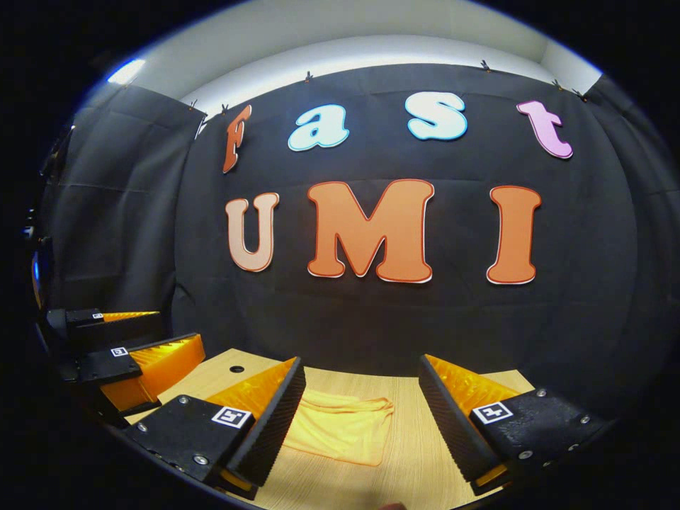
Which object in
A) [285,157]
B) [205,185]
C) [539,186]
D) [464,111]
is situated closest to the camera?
[539,186]

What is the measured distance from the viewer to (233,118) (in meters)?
0.781

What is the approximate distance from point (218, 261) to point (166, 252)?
0.903 feet

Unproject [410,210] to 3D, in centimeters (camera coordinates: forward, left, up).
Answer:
(53.2, -17.2, 12.5)

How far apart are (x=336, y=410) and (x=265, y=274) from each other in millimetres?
498

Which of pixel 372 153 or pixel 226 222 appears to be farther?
pixel 226 222

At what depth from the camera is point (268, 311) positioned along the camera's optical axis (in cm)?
71.2

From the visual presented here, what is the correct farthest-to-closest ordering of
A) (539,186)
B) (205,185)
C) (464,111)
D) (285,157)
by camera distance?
(205,185) > (285,157) > (464,111) > (539,186)

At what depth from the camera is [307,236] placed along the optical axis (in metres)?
0.637

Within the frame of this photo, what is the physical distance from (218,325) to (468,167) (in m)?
1.014

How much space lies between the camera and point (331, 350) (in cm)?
65.0

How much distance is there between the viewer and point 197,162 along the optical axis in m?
0.771

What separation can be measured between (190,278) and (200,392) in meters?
0.519

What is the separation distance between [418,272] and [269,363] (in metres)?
0.596

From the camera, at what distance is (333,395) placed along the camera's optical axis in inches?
19.42

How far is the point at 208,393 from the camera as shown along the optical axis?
1.392 feet

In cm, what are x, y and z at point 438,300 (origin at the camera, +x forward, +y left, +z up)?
(53.3, -25.2, -13.2)

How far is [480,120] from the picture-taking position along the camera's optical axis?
0.448m

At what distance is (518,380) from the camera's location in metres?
0.429

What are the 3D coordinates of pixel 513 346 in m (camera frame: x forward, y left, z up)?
(0.469, -0.501, -0.302)

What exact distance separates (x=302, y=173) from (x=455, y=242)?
48.4 centimetres

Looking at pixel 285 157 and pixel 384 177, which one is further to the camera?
pixel 285 157

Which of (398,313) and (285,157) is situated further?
(285,157)
